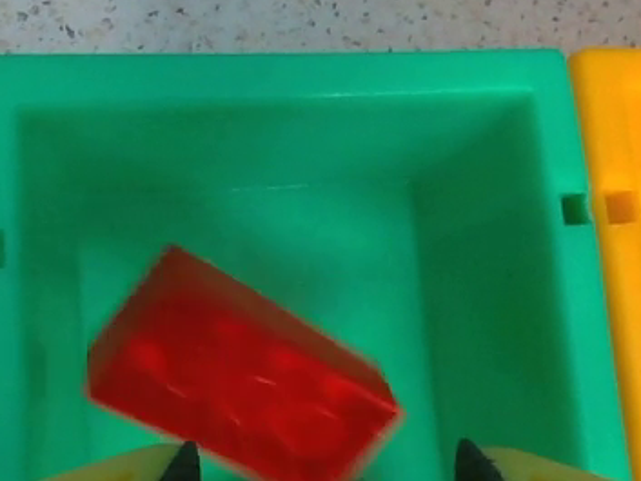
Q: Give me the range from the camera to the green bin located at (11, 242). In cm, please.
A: 12.2 cm.
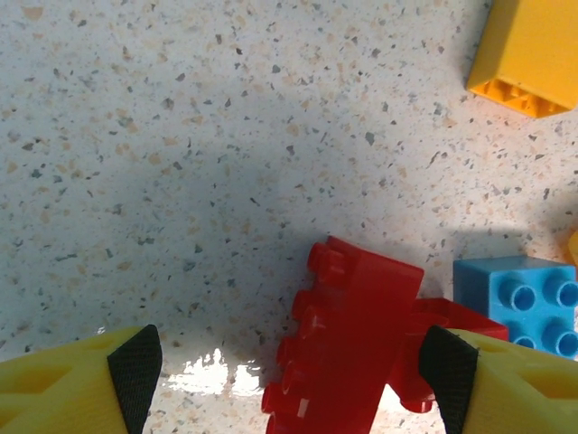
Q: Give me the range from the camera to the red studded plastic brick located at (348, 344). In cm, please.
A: 9.3 cm.
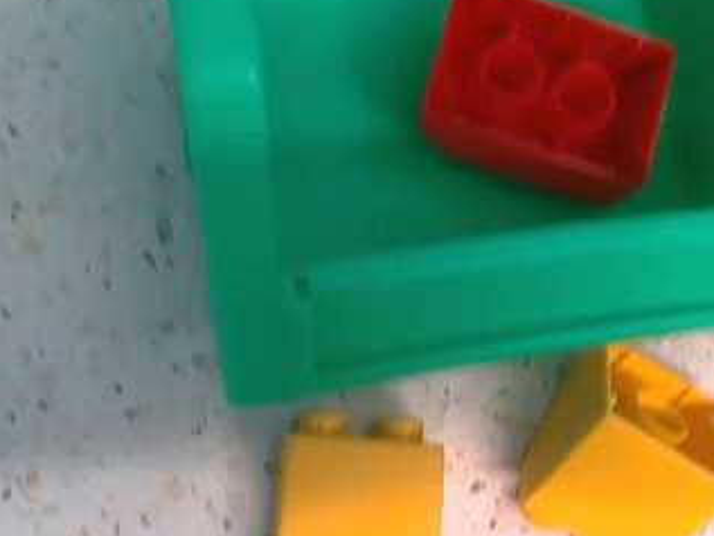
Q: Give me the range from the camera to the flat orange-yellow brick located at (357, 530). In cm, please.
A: 16.3 cm.
